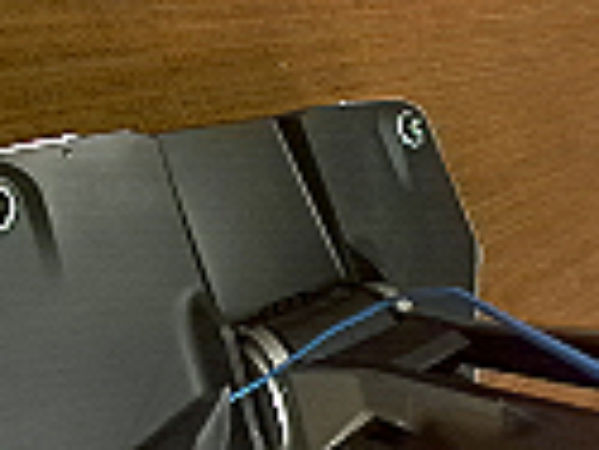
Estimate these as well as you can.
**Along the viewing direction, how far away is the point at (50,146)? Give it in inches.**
16.7 inches.

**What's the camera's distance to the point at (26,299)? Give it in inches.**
15.3 inches.

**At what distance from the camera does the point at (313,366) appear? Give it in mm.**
348 millimetres.

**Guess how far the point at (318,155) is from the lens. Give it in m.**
0.567 metres.

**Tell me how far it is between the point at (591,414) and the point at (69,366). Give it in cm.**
39.7 centimetres.

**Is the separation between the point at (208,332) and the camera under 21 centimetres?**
No.

